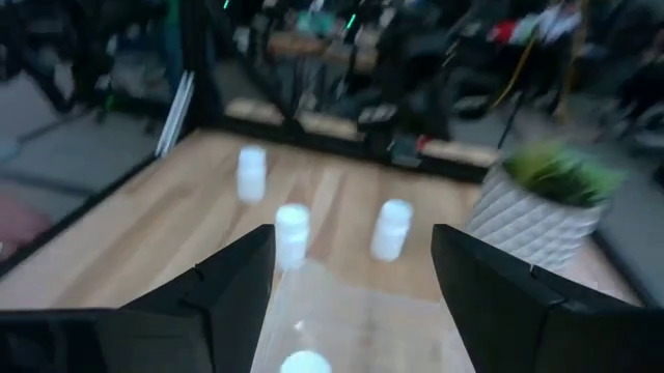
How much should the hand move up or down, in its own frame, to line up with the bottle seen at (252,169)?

90mm down

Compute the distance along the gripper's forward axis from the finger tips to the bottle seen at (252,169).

360mm

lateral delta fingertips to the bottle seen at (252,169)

119mm to the left

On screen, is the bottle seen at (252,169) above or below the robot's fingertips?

above

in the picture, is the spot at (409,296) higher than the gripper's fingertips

no

